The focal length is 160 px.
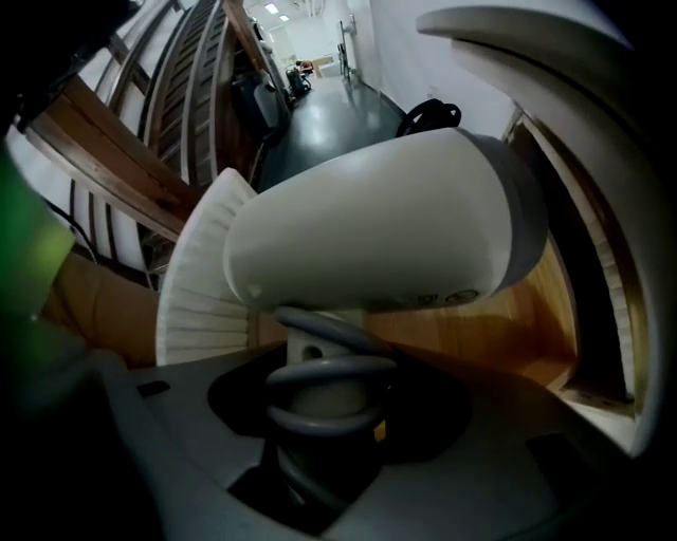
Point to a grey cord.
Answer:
(328, 373)

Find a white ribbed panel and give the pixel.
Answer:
(200, 284)

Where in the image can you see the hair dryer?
[391, 227]

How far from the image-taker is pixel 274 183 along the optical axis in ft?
3.664

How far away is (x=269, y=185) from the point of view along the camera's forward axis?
111.7 centimetres
